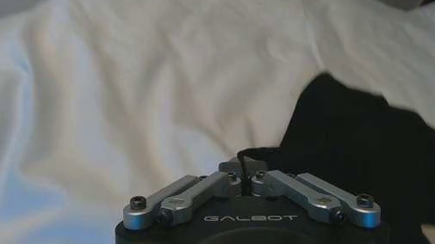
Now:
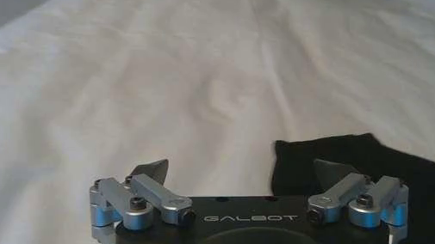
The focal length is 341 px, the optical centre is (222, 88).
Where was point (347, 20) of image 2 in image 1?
[376, 23]
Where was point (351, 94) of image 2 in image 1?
[368, 72]
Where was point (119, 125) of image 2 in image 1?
[209, 48]
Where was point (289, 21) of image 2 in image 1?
[328, 13]
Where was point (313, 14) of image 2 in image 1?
[349, 12]
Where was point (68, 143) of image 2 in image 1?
[180, 51]
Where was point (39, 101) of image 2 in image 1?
[157, 22]
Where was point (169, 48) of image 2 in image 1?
[235, 11]
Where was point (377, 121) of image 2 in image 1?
[384, 92]
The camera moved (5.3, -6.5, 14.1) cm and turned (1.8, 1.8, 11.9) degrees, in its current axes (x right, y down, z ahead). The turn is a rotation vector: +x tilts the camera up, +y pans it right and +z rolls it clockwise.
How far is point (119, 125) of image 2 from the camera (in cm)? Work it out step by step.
In image 1: (209, 48)
Lens distortion: small
Corrected for the turn = (209, 48) rotated by (-1.8, -1.8, -11.9) degrees = (192, 63)
Shift in x = 192 - 119 = 73 px
Pixels from centre = 192 - 222 = -30 px
Depth = (focal length * move right - pixels from centre * move ahead) / shift = (341 * 5.3 - (-30) * 14.1) / 73 = (1807.3 - (-423)) / 73 = 2230.3 / 73 = 30.6 cm
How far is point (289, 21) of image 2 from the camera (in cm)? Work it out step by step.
In image 1: (328, 13)
Lens distortion: small
Corrected for the turn = (328, 13) rotated by (-1.8, -1.8, -11.9) degrees = (299, 6)
Shift in y = 6 - 21 = -15 px
Pixels from centre = 6 - 88 = -82 px
Depth = (focal length * move down - pixels from centre * move ahead) / shift = (341 * (-6.5) - (-82) * 14.1) / (-15) = (-2216.5 - (-1156.2)) / (-15) = -1060.3 / (-15) = 70.7 cm
